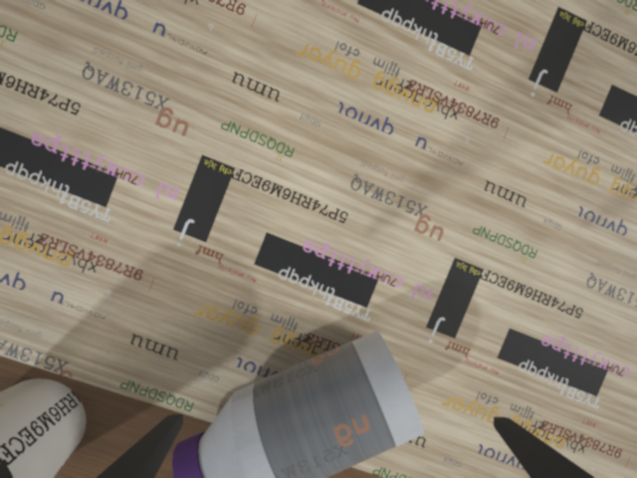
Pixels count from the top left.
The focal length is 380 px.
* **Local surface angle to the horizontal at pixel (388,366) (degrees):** 43
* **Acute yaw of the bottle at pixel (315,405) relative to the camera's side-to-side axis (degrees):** 22
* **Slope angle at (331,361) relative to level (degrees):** 76
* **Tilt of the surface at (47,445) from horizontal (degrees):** 85
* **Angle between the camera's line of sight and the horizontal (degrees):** 85
